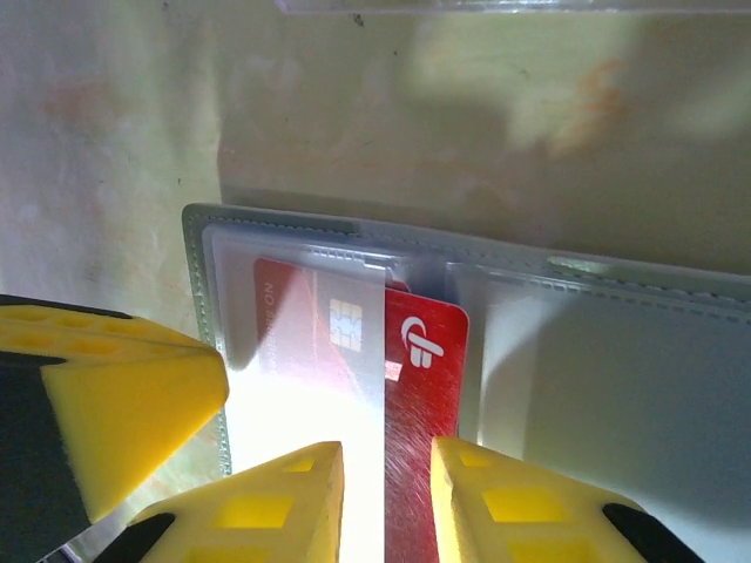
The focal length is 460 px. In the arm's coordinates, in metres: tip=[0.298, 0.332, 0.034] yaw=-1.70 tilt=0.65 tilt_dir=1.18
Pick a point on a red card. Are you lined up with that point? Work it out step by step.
Red card: pixel (423, 340)
Where the gripper would land if lowered vertically: (409, 440)
Gap right in the picture ≈ 0.004 m
Gap up in the picture ≈ 0.025 m
Picture right, in the arm's axes = (cos(yaw), sin(yaw)) = (cos(-1.70), sin(-1.70)) = (-0.129, -0.992)
Picture up, in the arm's axes = (-sin(yaw), cos(yaw)) = (0.992, -0.129)
Move = gap right × picture right + gap up × picture up = 0.004 × (-0.129, -0.992) + 0.025 × (0.992, -0.129) = (0.024, -0.007) m
New position = tip + move = (0.298, 0.332) + (0.024, -0.007) = (0.322, 0.325) m
Distance to move = √(0.024² + (-0.007)²) = 0.025 m
Lined up (within 0.02 m)? 0.025 ≥ 0.02, so no
